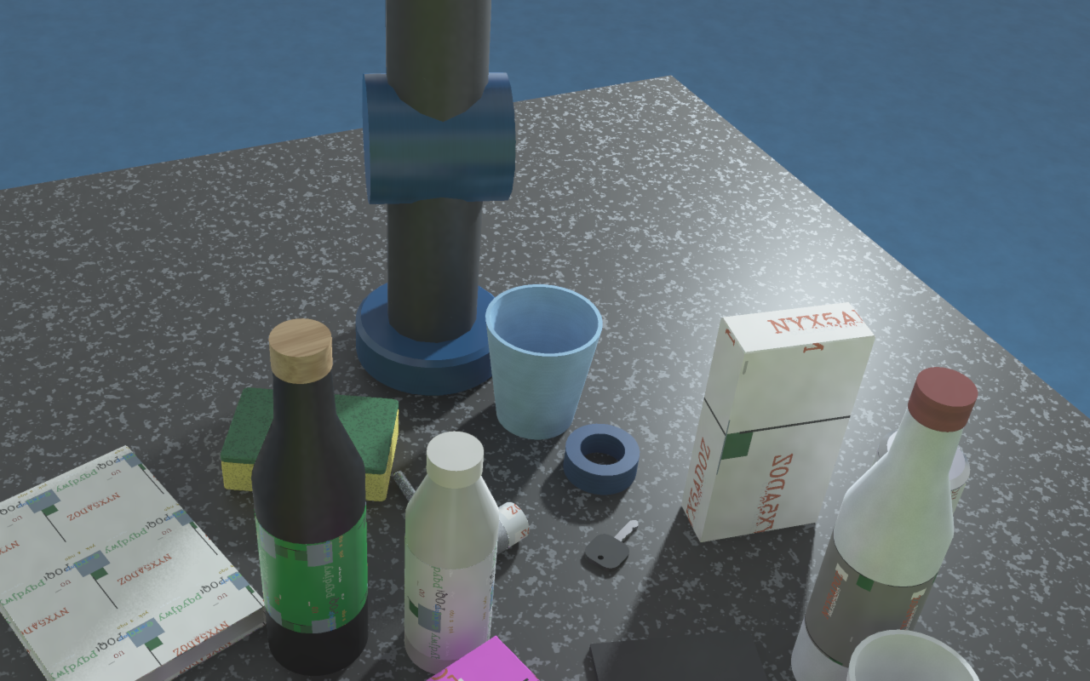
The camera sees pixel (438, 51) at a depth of 30 in.
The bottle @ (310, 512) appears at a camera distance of 24 in.
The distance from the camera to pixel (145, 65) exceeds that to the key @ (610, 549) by 90 in.
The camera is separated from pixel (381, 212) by 43 in.
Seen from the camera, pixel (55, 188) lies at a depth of 43 in.
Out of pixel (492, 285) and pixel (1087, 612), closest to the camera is pixel (1087, 612).
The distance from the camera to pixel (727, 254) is 43 in.
